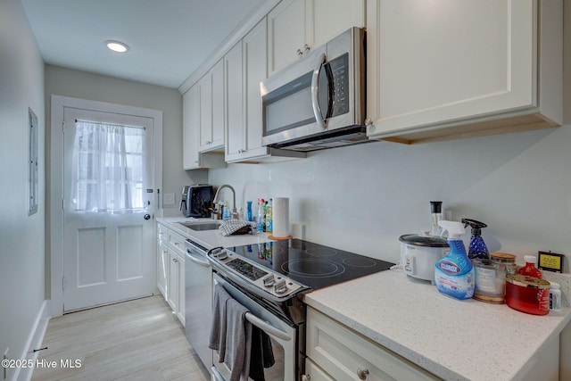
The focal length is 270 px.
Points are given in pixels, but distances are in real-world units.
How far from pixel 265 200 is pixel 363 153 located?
107 centimetres

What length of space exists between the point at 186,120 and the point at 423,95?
292 cm

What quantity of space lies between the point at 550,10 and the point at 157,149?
3.33 metres

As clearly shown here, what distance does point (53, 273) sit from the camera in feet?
8.73

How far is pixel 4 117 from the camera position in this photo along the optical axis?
137cm

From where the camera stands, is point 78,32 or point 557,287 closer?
point 557,287

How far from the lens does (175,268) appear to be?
7.88 ft

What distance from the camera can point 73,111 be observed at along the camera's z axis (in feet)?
9.01

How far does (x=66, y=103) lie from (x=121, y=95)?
0.51 metres

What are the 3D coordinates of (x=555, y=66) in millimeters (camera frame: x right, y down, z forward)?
(802, -369, 805)

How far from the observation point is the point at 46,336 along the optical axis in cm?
229

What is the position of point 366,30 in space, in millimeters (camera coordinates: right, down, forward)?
(323, -638, 1082)

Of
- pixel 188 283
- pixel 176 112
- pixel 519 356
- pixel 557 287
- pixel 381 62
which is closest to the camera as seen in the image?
pixel 519 356

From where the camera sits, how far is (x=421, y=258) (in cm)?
104

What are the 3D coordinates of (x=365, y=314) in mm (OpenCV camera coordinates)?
(235, 365, 796)

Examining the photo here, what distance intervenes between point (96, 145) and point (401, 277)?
10.3 feet

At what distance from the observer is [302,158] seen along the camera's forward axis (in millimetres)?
1900

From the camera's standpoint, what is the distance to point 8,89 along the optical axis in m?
1.44

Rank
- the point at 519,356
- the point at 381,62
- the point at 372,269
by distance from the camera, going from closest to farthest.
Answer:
the point at 519,356
the point at 381,62
the point at 372,269

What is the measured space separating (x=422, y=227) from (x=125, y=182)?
117 inches

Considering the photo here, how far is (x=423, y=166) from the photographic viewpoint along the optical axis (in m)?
1.23

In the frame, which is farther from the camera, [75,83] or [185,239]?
[75,83]

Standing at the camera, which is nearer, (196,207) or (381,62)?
(381,62)
